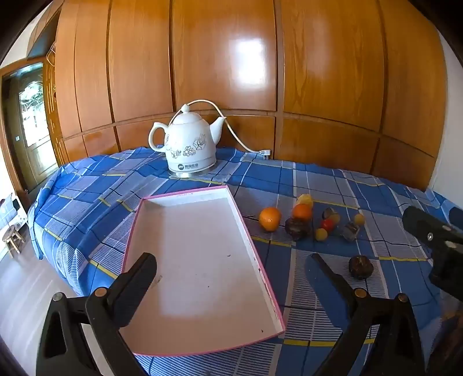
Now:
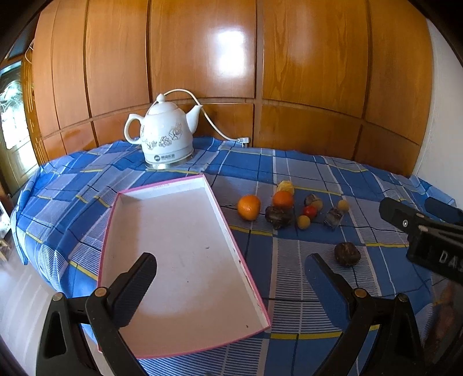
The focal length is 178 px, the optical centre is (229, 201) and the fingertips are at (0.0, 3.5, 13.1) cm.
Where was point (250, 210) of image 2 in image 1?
[271, 221]
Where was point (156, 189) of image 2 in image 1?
[180, 197]
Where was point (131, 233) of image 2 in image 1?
[155, 238]
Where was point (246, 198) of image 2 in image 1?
[268, 210]
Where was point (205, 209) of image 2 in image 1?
[227, 218]
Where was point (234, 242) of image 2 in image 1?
[255, 251]
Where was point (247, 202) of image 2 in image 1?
[268, 213]
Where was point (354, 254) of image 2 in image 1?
[367, 266]
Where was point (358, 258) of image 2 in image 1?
[371, 271]
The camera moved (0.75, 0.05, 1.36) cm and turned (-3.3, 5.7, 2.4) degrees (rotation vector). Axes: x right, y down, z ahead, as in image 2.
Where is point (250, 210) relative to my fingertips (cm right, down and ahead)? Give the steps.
Match in image 1: (271, 221)
Lens distortion: small
Corrected for the turn = (271, 221) rotated by (3.3, -5.7, -2.4) degrees = (253, 209)
Shift in x = 253 - 250 = 3 px, too small to triangulate
Depth by eye ≈ 28.3 cm
Right of the camera = (x - centre x) · depth / focal length = (250 - 229) · 28.3 / 178 = 3.3 cm
Down from the camera = (y - centre y) · depth / focal length = (210 - 201) · 28.3 / 178 = 1.4 cm
From the fingertips = (right, down, depth) - fingertips = (3.3, 1.4, 28.3) - (0.0, 3.5, 13.1) = (3.3, -2.1, 15.2) cm
Between the fingers? no
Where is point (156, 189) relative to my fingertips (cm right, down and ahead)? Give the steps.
Match in image 1: (180, 197)
Lens distortion: small
Corrected for the turn = (180, 197) rotated by (3.3, -5.7, -2.4) degrees = (160, 189)
Shift in x = 160 - 156 = 4 px, too small to triangulate
Depth by eye ≈ 34.0 cm
Right of the camera ≈ -14.9 cm
Down from the camera ≈ -2.5 cm
From the fingertips = (right, down, depth) - fingertips = (-14.9, -2.5, 34.0) - (0.0, 3.5, 13.1) = (-14.9, -6.0, 20.9) cm
Between the fingers? no
